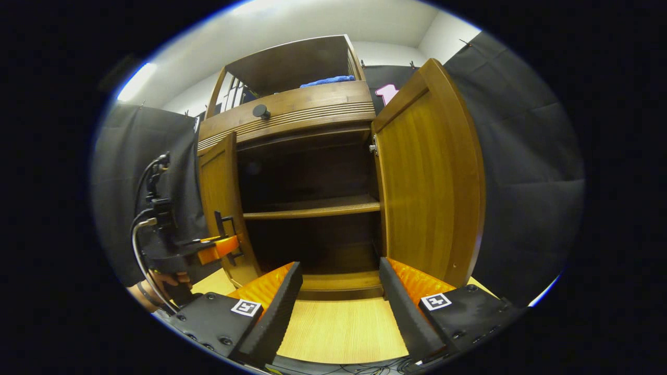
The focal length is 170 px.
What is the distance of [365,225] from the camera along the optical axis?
79.2 centimetres

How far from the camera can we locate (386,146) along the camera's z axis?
30.5 cm

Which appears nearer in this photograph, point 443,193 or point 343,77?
point 443,193

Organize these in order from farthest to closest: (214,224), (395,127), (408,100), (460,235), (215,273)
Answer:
(215,273), (214,224), (395,127), (408,100), (460,235)

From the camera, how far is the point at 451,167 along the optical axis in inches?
4.85

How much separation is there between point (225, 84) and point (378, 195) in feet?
3.16

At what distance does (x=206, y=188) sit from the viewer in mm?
339

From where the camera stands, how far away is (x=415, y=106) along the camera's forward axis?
16.1 cm

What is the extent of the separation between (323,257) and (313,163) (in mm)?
491

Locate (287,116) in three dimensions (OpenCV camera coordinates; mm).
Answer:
(-121, -219, 379)

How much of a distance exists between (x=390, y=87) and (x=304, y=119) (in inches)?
37.59

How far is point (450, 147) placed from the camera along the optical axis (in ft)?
0.39

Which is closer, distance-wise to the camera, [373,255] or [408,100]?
[408,100]

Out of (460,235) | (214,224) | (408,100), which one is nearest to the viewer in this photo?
(460,235)

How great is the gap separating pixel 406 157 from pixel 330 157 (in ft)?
1.86

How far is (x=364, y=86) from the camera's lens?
1.219 feet

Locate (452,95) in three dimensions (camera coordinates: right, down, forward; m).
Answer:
(0.098, -0.091, 0.088)

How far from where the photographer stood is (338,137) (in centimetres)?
47.6

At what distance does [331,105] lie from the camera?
0.37 m

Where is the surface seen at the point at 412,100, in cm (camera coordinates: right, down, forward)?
(9.5, -12.5, 15.7)

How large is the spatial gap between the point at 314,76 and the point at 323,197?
760mm

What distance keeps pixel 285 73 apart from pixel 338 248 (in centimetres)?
105.4

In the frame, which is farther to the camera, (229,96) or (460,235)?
(229,96)
